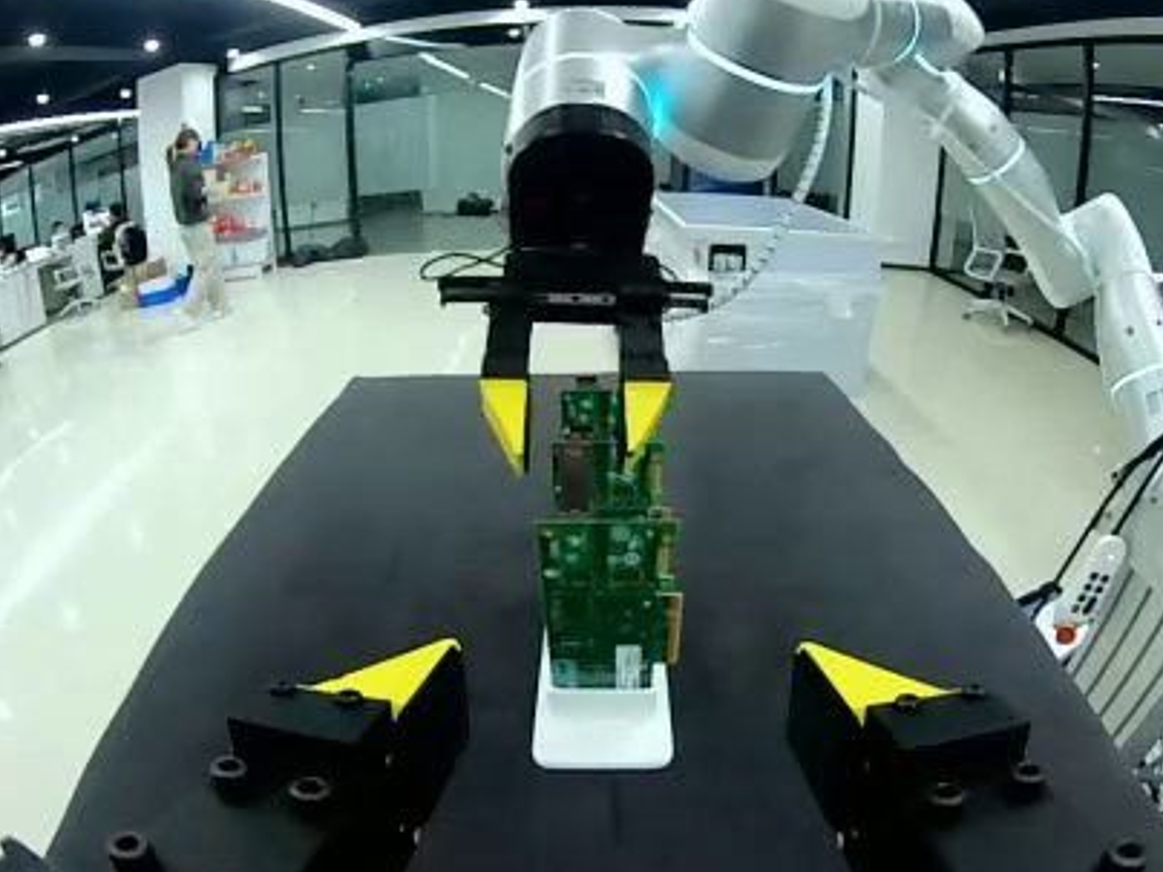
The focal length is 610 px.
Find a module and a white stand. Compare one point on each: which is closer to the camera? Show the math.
Module: pixel (611, 539), depth: about 27.5 cm
White stand: pixel (591, 732), depth: about 32.2 cm
Comparison: 27.5 < 32.2
Answer: module
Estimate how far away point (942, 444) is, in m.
2.47
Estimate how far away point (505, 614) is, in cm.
41.8
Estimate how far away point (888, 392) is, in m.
2.99
